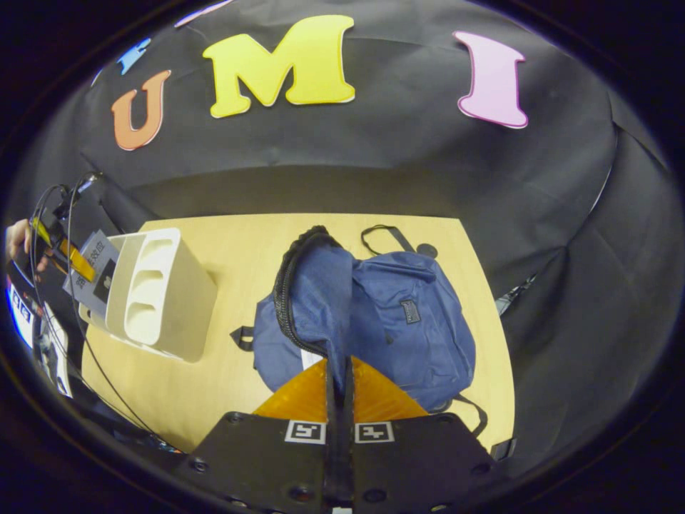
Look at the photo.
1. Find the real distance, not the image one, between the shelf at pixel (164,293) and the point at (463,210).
Going straight from the shelf at pixel (164,293) to the point at (463,210) covers 0.71 m.
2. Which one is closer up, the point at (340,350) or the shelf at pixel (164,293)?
Looking at the point at (340,350) and the shelf at pixel (164,293), what sits nearer the lens is the point at (340,350).
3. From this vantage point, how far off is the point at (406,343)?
Along the camera's viewing axis, the point at (406,343) is 0.35 m out.
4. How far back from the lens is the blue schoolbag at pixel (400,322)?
The photo places the blue schoolbag at pixel (400,322) at a depth of 0.38 m.
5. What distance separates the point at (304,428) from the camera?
As far as I can tell, the point at (304,428) is 0.06 m from the camera.
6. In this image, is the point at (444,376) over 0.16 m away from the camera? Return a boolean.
true
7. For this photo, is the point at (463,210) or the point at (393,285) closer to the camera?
Between the point at (463,210) and the point at (393,285), the one closer to the camera is the point at (393,285).
